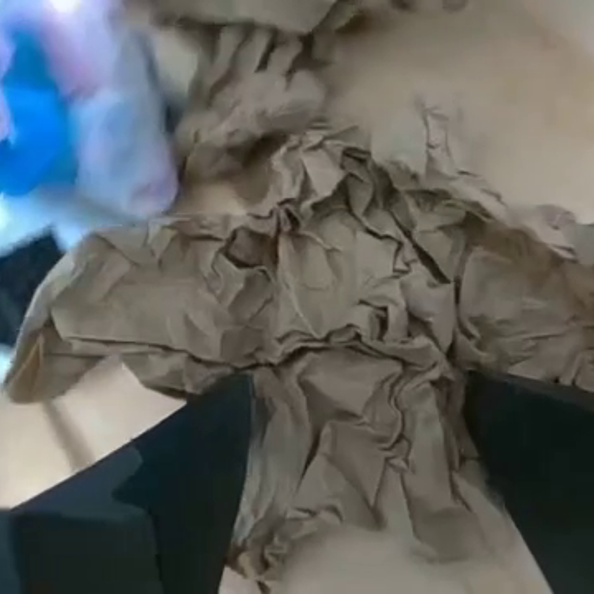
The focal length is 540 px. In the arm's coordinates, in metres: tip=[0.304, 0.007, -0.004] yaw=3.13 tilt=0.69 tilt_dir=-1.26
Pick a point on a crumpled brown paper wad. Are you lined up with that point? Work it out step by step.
Crumpled brown paper wad: at (347, 322)
Going straight down, the gripper lands at: (361, 390)
Gap right in the picture: about -0.002 m
Gap up in the picture: about 0.013 m
Picture right, in the arm's axes = (cos(yaw), sin(yaw)) = (cos(3.13), sin(3.13)) = (-1.000, 0.012)
Picture up, in the arm's axes = (-sin(yaw), cos(yaw)) = (-0.012, -1.000)
Move = gap right * picture right + gap up * picture up = -0.002 * (-1.000, 0.012) + 0.013 * (-0.012, -1.000) = (0.002, -0.013) m
Target = tip + move = (0.304, 0.007) + (0.002, -0.013) = (0.306, -0.006) m
Length of the move = sqrt(0.002^2 + (-0.013)^2) = 0.013 m
Lined up (within 0.02 m)? 0.013 < 0.02, so yes
